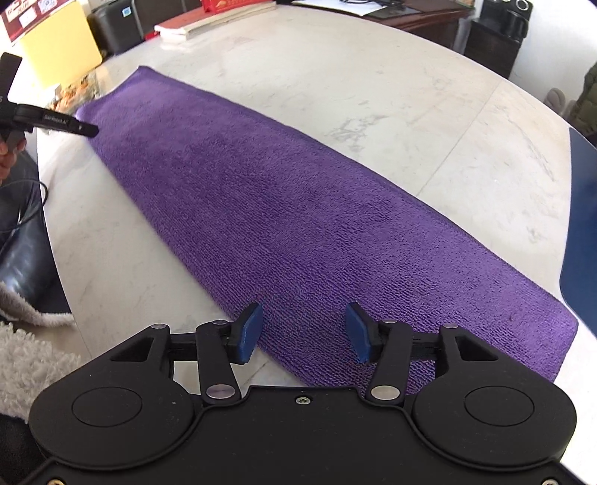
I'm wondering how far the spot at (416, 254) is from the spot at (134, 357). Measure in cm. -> 18.5 cm
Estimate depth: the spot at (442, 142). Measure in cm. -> 25.3 cm
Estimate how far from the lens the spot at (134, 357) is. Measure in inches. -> 2.8 in
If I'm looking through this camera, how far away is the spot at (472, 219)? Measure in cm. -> 20.8 cm
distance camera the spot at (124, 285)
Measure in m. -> 0.190 m
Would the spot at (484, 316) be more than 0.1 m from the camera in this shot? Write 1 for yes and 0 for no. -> 1
